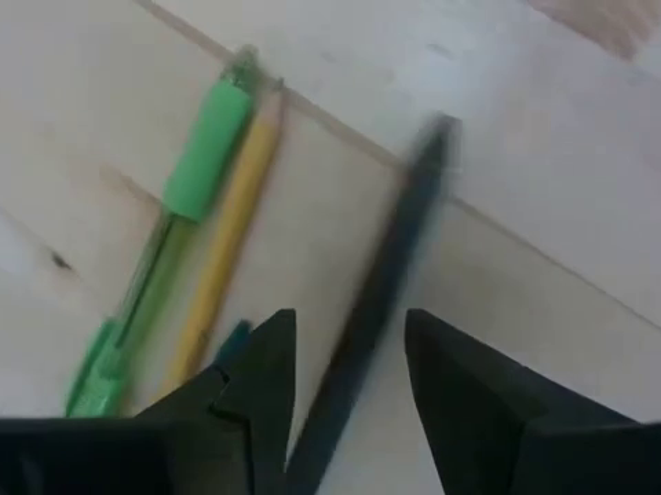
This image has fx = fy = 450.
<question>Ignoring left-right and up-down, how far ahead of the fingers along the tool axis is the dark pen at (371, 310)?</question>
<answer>0.6 centimeters</answer>
